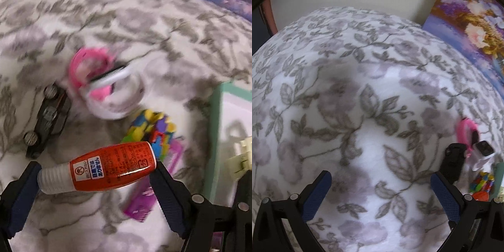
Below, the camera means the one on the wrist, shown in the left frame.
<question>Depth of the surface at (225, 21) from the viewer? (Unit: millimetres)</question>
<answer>256 mm.</answer>
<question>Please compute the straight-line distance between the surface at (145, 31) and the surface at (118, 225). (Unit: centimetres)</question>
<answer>They're about 23.2 cm apart.</answer>
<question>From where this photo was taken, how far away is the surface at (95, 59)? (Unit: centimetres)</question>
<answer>Roughly 19.3 cm.</answer>
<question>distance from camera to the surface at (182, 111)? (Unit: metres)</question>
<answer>I'd say 0.180 m.</answer>
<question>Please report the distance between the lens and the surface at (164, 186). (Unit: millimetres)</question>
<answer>Looks like 95 mm.</answer>
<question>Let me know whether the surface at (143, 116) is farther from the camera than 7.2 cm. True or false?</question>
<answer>true</answer>
